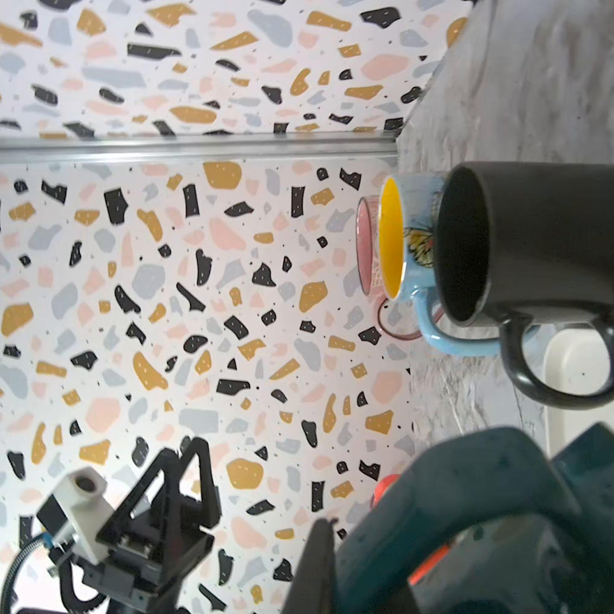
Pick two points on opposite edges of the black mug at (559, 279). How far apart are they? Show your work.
Physical size ≈ 11.1 cm
Endpoints: (556, 406), (562, 164)
Size in pixels = √((562 − 556)² + (406 − 164)²) = 242 px
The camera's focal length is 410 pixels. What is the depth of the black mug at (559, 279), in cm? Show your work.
Depth = focal length × physical size ÷ size in pixels = 410 × 11.1 ÷ 242 = 18.8 cm
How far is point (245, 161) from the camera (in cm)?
72.9
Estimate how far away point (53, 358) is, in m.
0.707
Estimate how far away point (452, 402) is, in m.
0.513
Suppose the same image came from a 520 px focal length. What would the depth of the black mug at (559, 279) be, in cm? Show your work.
Depth = focal length × physical size ÷ size in pixels = 520 × 11.1 ÷ 242 = 23.9 cm
